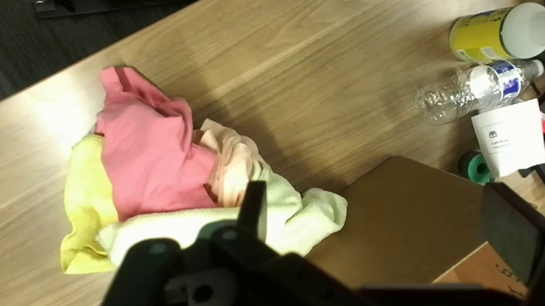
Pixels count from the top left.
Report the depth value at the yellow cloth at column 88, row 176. Close to 47.4 cm.
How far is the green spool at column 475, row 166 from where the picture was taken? Roughly 61.2 cm from the viewpoint.
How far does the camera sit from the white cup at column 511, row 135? Close to 57.2 cm.
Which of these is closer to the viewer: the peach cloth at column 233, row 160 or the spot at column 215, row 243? Looks like the spot at column 215, row 243.
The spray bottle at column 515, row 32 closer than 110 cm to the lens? Yes
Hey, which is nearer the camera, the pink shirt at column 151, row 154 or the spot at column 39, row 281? The pink shirt at column 151, row 154.
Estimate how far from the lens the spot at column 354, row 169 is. The depth is 60.3 cm.
